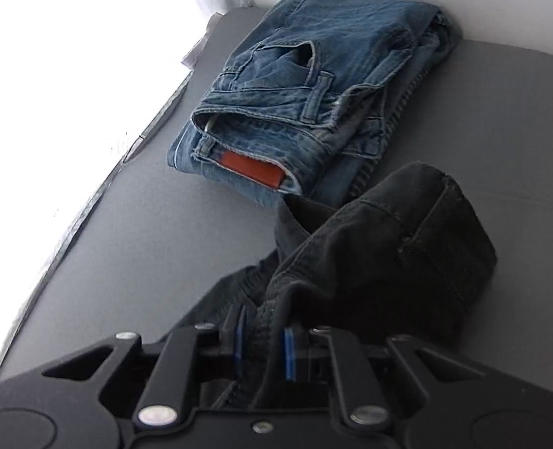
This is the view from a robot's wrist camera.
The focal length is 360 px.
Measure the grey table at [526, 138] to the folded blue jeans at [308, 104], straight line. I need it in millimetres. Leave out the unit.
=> 212
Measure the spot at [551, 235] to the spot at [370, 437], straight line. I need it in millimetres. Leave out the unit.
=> 269
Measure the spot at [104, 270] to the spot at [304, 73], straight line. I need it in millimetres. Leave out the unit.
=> 347
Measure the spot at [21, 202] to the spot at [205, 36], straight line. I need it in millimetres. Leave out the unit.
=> 430
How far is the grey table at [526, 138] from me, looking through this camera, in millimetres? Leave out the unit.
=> 278
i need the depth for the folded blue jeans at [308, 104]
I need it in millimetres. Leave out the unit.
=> 295
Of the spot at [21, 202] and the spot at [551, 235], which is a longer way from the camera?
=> spot at [21, 202]
